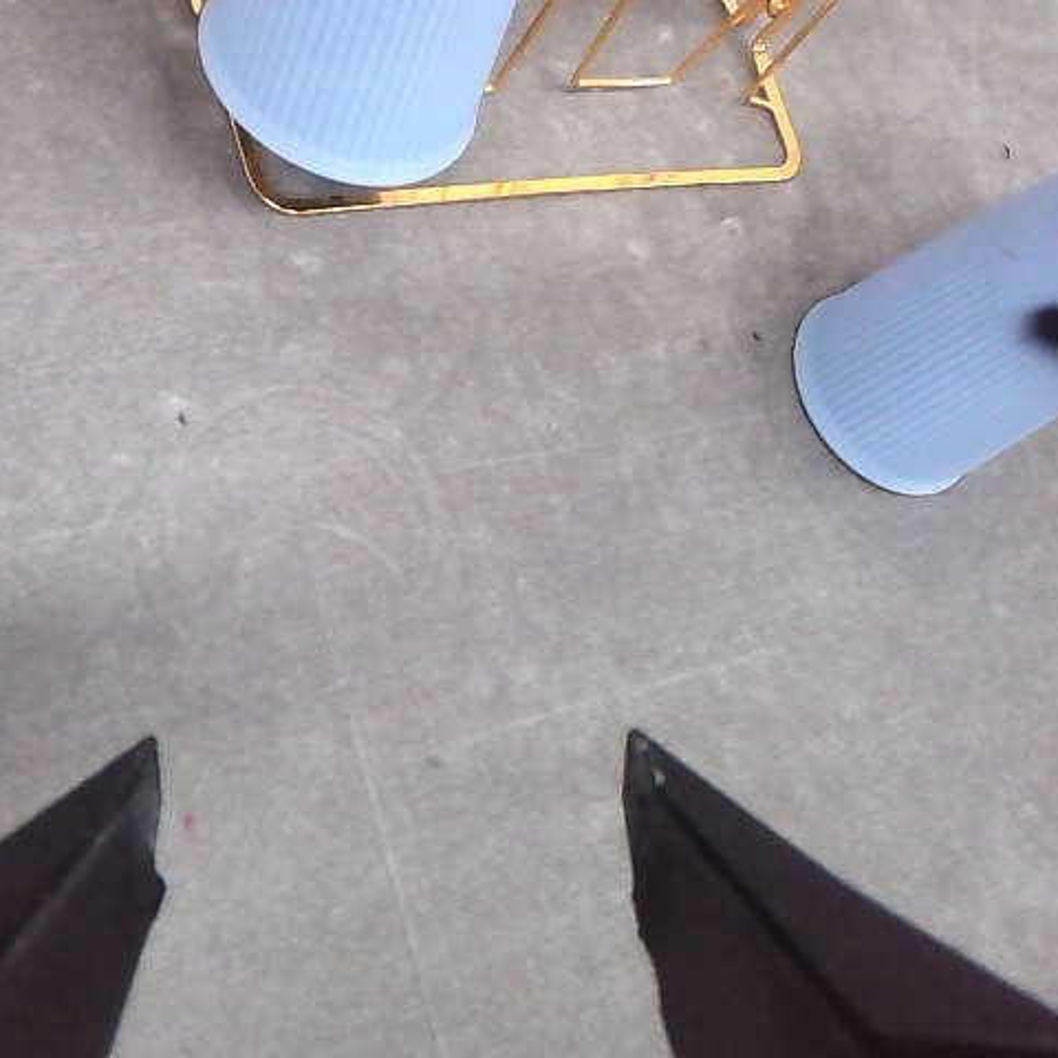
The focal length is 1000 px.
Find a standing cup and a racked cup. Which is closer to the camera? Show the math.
Standing cup: at (940, 364), depth ≈ 32.7 cm
Racked cup: at (358, 76), depth ≈ 25.7 cm
Depths: 25.7 < 32.7
Closer: racked cup
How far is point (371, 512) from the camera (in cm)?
30.1
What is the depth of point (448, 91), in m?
0.27
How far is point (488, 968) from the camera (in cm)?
27.0
